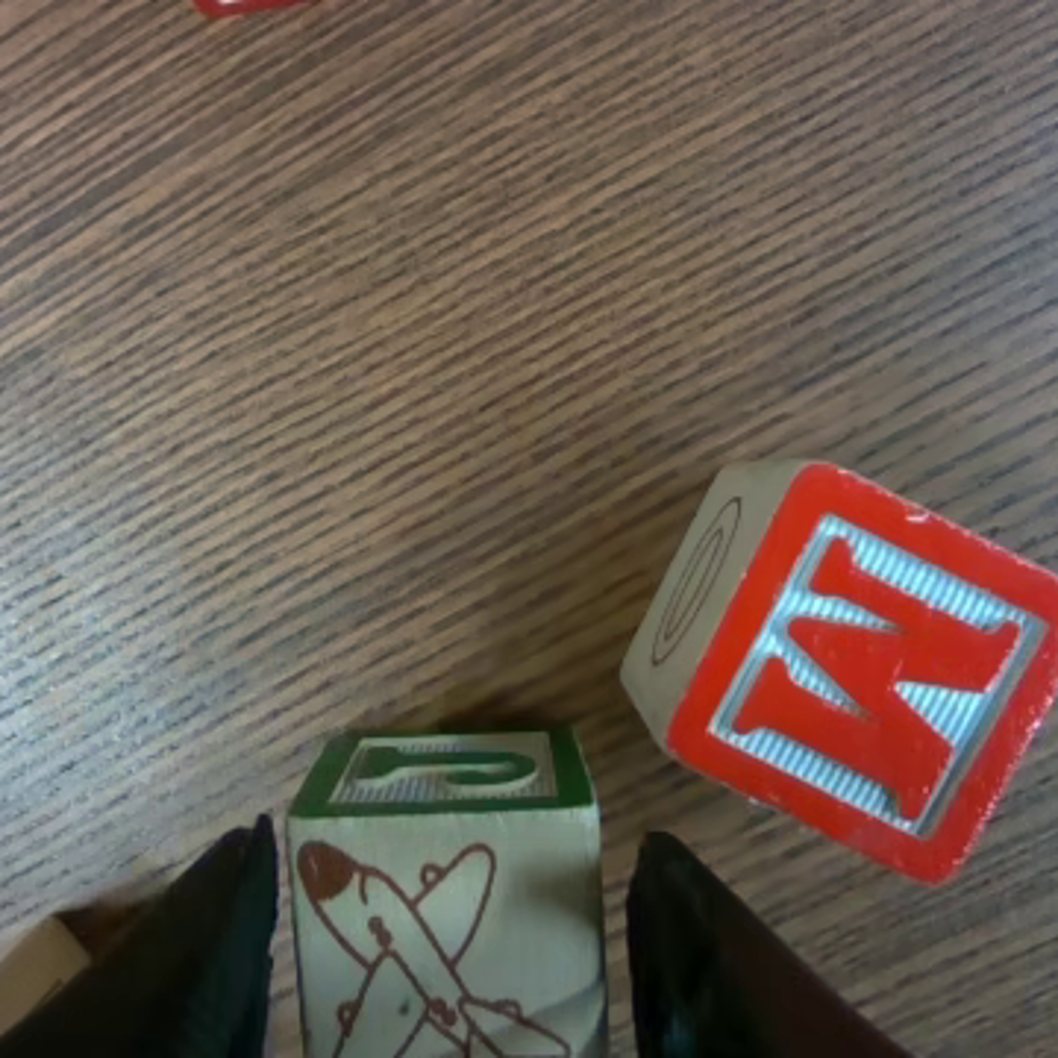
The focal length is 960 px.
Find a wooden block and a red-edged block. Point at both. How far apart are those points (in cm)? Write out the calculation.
Wooden block: at (445, 821), depth ≈ 8.8 cm
Red-edged block: at (856, 645), depth ≈ 8.4 cm
Offset across the image ≈ 4.0 cm
Depth offset = 8.8 − 8.4 = 0.4 cm
Straight-line distance = √(offset across the image² + depth offset²) = √(4.0² + 0.4²) = 4.0 cm
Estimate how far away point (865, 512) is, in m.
0.084
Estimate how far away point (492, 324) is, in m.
0.114
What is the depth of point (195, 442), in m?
0.117
